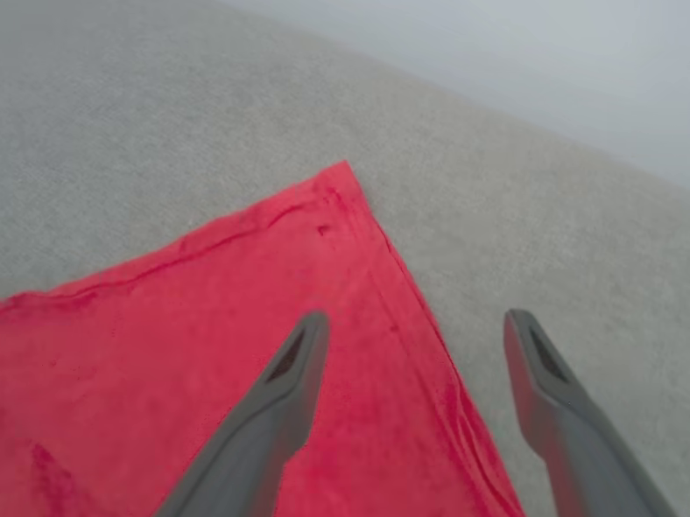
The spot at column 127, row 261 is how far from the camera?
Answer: Approx. 10.8 inches.
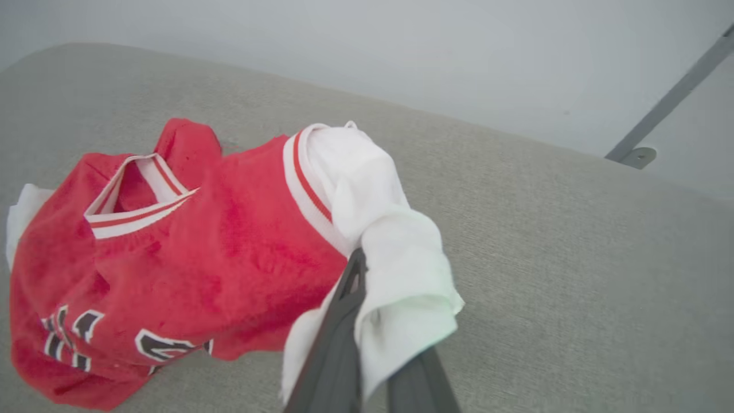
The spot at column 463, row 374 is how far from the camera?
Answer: Approx. 7.8 inches.
